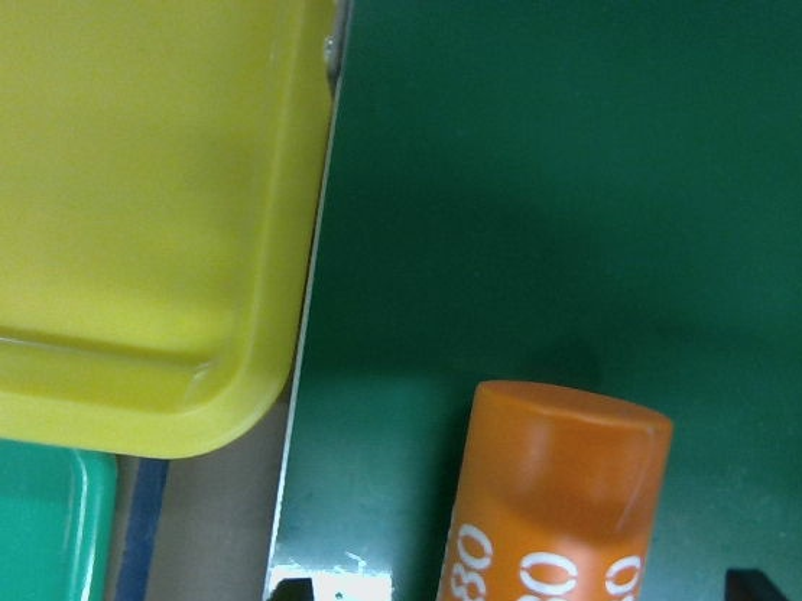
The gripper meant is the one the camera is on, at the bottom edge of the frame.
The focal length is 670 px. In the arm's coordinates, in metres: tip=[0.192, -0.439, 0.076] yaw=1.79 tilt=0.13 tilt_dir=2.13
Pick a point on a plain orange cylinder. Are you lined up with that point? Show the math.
Plain orange cylinder: pixel (564, 463)
Where the gripper would land: (515, 593)
Error right in the picture ≈ 0.004 m
Error up in the picture ≈ 0.038 m
Picture right, in the arm's axes = (cos(yaw), sin(yaw)) = (cos(1.79), sin(1.79)) = (-0.217, 0.976)
Picture up, in the arm's axes = (-sin(yaw), cos(yaw)) = (-0.976, -0.217)
Move = error right × picture right + error up × picture up = 0.004 × (-0.217, 0.976) + 0.038 × (-0.976, -0.217) = (-0.038, -0.004) m
Target = tip + move = (0.192, -0.439) + (-0.038, -0.004) = (0.154, -0.443) m
Length of the move = √((-0.038)² + (-0.004)²) = 0.038 m
Lined up (within 0.02 m)? 0.038 ≥ 0.02, so no
